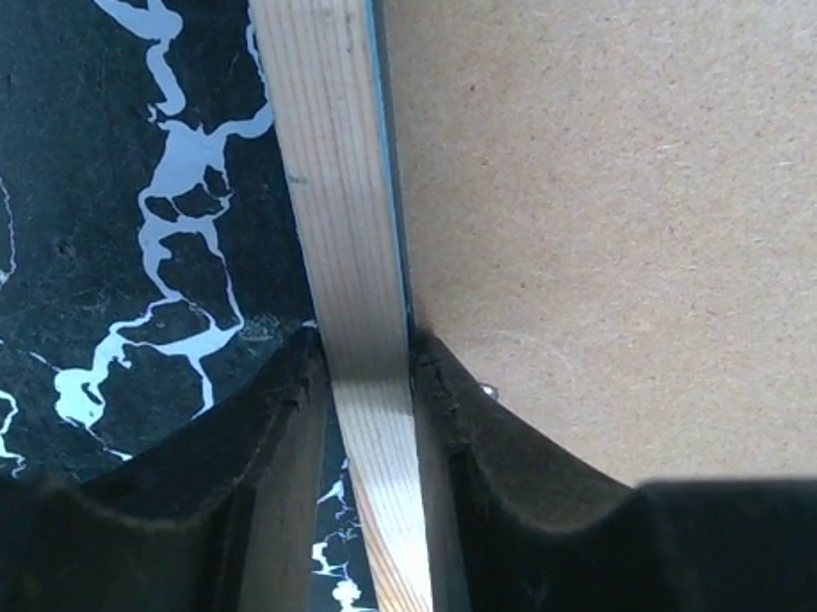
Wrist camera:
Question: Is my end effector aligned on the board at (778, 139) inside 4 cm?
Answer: No

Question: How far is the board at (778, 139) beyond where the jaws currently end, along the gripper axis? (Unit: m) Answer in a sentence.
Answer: The fingertips would come level with the board at (778, 139) after a forward move of 0.007 m.

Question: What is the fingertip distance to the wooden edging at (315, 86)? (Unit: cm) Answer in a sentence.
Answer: Distance from the claw tips to the wooden edging at (315, 86) is estimated at 6.2 cm.

